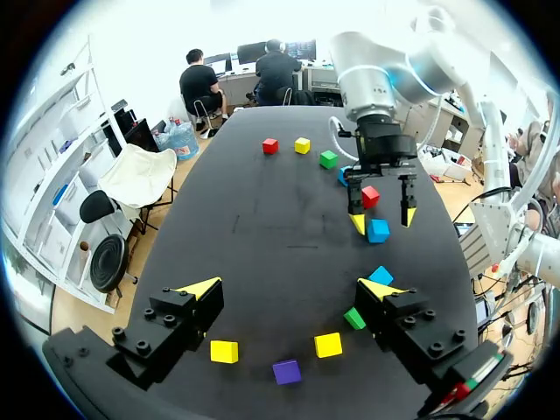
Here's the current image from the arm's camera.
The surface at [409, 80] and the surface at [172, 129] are 214 centimetres apart.
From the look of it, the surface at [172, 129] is 158 centimetres from the camera.
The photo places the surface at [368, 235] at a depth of 30 centimetres.
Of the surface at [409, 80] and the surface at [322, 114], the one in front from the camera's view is the surface at [409, 80].
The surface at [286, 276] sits 28 centimetres from the camera.
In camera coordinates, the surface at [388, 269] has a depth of 27 centimetres.
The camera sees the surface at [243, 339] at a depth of 22 centimetres.
